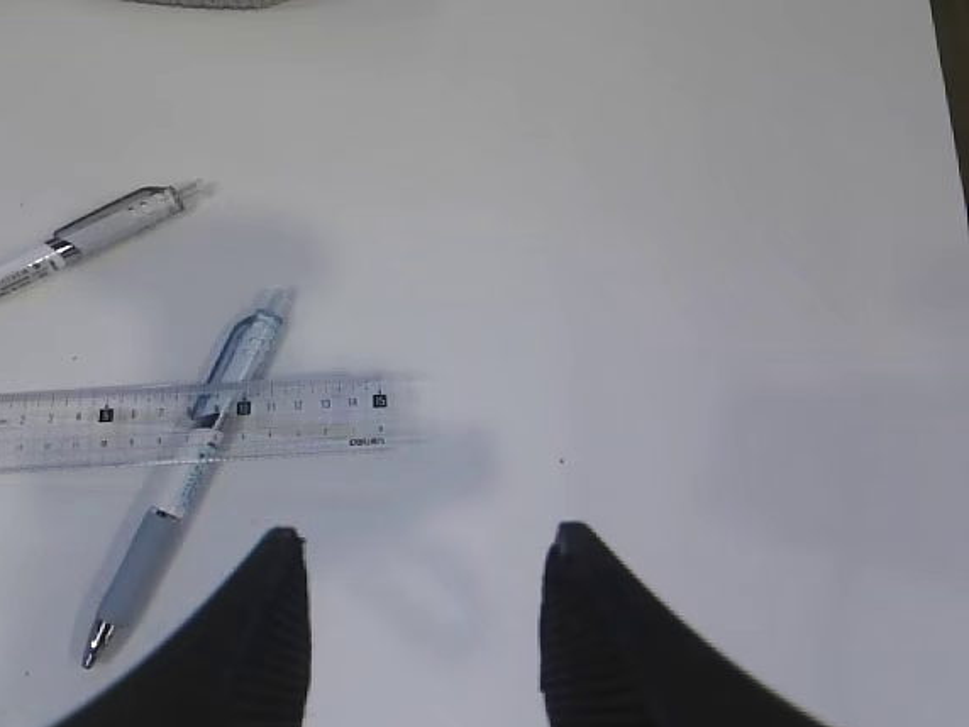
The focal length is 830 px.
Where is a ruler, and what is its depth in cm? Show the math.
Pixel: (139, 424)
Endpoints: (177, 385), (181, 461)
Size in the image = √((181 − 177)² + (461 − 385)²) = 76 px
Real size ≈ 2.9 cm
Distance from the camera = focal length × real size ÷ size in the image = 830 × 2.9 ÷ 76 = 31.7 cm
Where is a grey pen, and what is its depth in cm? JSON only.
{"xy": [244, 356], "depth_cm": 31.2}
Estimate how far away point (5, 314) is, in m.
0.32
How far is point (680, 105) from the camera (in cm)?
37.7
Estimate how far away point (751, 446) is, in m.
0.34
